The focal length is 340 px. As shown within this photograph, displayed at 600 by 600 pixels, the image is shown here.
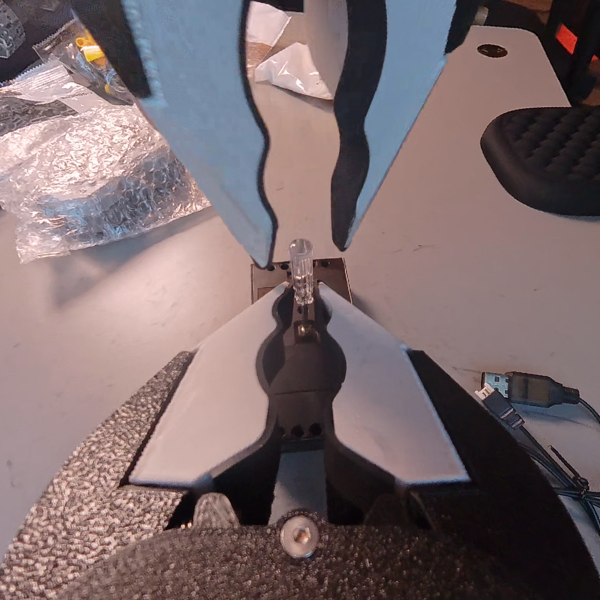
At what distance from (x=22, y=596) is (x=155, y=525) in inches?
0.72

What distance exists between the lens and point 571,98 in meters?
0.890

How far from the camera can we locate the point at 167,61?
69 millimetres

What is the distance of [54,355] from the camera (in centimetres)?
19.5

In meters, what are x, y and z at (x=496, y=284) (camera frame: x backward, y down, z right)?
(-0.222, -0.009, 0.131)

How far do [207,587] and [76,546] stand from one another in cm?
2.5

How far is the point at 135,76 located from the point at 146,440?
7.2 cm

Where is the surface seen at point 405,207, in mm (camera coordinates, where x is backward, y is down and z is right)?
(-267, -70, 83)

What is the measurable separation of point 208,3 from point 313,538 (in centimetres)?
9.3

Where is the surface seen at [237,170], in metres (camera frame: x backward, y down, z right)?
(-0.088, -0.032, -0.016)

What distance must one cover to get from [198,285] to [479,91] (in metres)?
0.362

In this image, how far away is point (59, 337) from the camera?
0.202 metres

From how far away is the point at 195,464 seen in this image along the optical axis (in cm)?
6.5

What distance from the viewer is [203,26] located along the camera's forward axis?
2.63 inches

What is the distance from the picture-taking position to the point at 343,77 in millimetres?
95

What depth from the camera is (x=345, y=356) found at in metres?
0.095

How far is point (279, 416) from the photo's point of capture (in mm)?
150
